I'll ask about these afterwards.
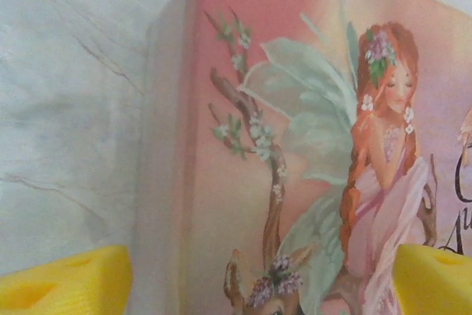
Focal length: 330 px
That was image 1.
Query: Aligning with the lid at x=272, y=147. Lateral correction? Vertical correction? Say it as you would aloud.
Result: Zero centimetres to the right / three centimetres up.
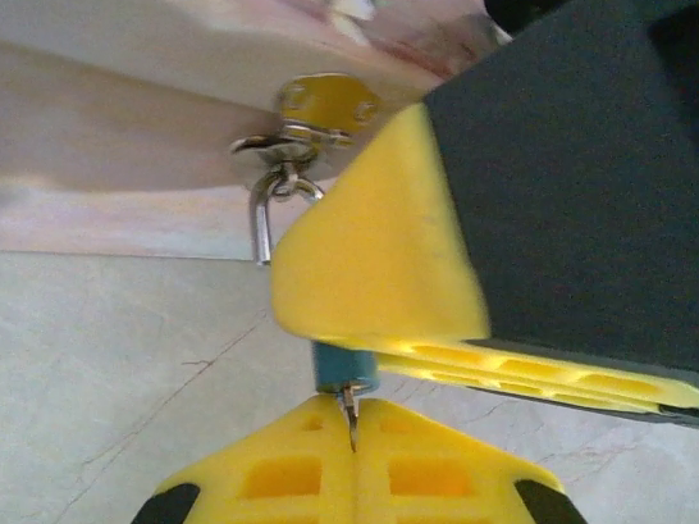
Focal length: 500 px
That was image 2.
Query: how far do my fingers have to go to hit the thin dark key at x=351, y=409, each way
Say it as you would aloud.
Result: Zero centimetres to the left / one centimetre up / zero centimetres back.
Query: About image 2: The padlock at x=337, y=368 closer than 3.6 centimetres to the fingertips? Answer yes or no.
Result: Yes.
